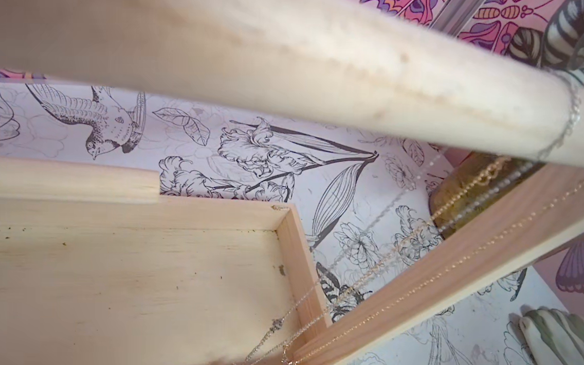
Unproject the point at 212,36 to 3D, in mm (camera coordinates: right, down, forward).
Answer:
(-11, -18, 46)

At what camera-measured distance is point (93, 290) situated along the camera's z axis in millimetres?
236

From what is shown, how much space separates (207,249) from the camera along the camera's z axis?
0.297 metres

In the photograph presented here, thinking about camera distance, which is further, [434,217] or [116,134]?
[434,217]

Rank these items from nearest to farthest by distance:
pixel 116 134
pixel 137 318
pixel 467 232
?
1. pixel 467 232
2. pixel 137 318
3. pixel 116 134

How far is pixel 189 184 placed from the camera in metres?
0.338

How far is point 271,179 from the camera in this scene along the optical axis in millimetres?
393

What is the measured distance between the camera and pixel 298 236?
0.312 m

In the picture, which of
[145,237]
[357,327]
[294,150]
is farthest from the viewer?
[294,150]

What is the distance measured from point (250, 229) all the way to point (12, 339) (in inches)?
7.60

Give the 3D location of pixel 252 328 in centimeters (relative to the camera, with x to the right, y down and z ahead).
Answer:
(-3.3, 11.2, 27.2)

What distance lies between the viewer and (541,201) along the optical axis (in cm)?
14.3

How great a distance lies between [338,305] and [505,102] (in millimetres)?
286

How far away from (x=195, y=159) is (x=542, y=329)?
44.2 centimetres

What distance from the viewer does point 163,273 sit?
266 millimetres

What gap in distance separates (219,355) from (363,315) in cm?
11.3

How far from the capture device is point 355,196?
0.441m

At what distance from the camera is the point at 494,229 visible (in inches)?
6.22

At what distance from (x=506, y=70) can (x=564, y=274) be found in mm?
607

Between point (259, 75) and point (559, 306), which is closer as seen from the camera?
point (259, 75)

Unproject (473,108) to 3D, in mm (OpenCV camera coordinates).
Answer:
(33, -12, 66)

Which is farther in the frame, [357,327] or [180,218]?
[180,218]

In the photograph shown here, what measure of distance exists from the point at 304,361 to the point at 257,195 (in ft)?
0.545
